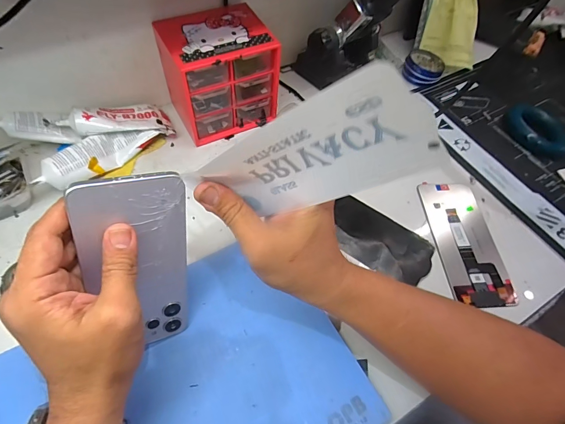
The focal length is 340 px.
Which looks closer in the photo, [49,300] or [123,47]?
[49,300]

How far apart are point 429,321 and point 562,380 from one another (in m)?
0.104

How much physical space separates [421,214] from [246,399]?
0.288m

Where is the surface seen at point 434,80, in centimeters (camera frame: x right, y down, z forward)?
(24.5, -21.2, 55.5)

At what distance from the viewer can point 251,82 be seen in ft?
1.405

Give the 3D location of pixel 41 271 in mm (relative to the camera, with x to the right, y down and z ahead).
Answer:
(-147, 37, 211)

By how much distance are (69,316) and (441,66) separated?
603mm

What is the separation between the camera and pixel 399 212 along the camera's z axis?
431mm

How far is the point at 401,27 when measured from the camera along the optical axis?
2.078 ft

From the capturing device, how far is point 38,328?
20.1 cm

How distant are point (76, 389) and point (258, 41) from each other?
0.376 metres

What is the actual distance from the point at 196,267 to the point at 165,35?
0.875 ft

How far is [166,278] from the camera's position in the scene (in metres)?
0.292

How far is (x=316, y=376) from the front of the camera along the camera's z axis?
1.047ft

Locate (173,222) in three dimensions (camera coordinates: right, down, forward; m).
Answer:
(-0.083, 0.008, 0.264)

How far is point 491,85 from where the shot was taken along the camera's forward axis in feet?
1.822

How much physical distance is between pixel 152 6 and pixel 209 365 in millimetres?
402

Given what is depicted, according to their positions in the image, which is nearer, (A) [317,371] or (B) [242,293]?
(A) [317,371]

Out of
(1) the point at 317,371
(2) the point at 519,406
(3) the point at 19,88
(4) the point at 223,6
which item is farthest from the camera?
(4) the point at 223,6

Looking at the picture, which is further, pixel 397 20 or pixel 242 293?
pixel 397 20

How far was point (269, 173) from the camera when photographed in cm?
23.1

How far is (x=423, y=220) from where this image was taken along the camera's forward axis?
0.423 metres

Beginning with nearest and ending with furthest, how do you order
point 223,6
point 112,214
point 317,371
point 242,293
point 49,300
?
point 49,300
point 112,214
point 317,371
point 242,293
point 223,6
